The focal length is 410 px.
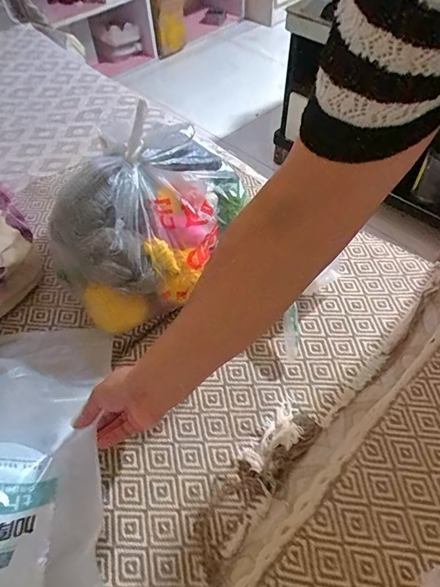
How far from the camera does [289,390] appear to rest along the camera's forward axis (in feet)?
1.59

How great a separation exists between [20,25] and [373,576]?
1606 mm

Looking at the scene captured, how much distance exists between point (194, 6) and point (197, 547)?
86.86 inches

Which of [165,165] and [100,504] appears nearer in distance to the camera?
[100,504]

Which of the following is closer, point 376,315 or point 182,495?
point 182,495

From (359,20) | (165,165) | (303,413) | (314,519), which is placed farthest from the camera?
(165,165)

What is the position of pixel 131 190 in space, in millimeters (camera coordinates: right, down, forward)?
(-102, -119, 467)

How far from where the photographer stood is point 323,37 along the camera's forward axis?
41.52 inches

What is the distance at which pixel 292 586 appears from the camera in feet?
1.23

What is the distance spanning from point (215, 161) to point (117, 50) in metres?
1.57

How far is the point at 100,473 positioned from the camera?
43.9 cm

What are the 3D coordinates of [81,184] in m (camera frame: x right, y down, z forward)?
(-0.157, -0.124, 0.460)

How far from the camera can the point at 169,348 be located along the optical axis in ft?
1.18

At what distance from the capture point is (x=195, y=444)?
45.6 centimetres

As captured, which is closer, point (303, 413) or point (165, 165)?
point (303, 413)

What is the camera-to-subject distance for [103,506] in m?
0.42

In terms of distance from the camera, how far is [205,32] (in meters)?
1.98

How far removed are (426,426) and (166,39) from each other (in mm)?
1987

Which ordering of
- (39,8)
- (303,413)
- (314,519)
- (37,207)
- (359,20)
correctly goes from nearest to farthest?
(359,20), (314,519), (303,413), (37,207), (39,8)

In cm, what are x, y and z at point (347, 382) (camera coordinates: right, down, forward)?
(15.3, 10.7, 48.6)

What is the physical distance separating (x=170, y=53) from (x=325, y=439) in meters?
1.95

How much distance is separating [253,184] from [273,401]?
1.344 feet

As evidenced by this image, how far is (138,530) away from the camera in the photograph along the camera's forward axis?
1.340 feet
